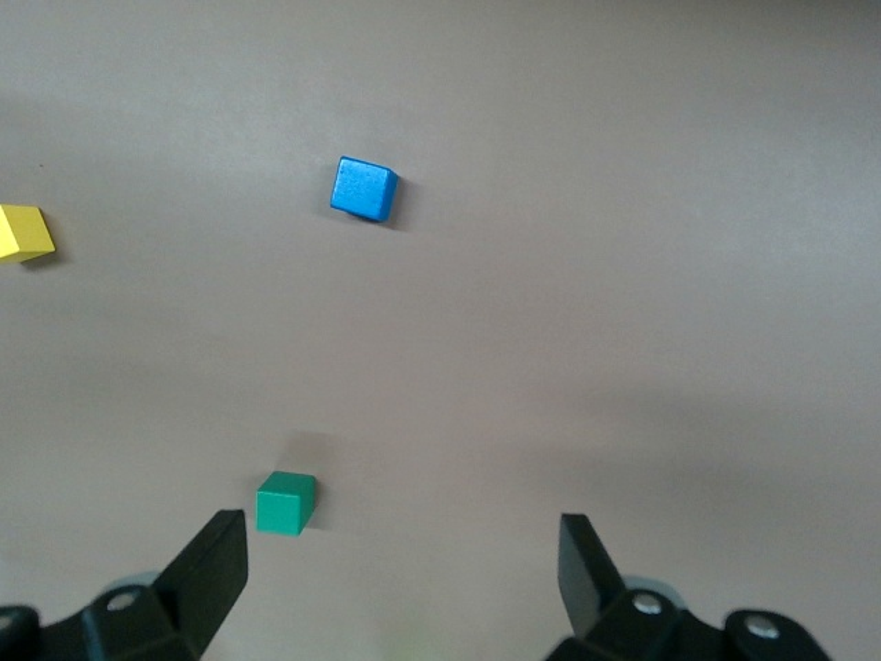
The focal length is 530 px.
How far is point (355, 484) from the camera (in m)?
0.616
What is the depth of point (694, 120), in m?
0.522
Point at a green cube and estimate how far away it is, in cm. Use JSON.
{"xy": [285, 503], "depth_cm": 57.0}
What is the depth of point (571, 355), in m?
0.572
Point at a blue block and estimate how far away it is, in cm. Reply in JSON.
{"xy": [365, 189], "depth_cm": 50.4}
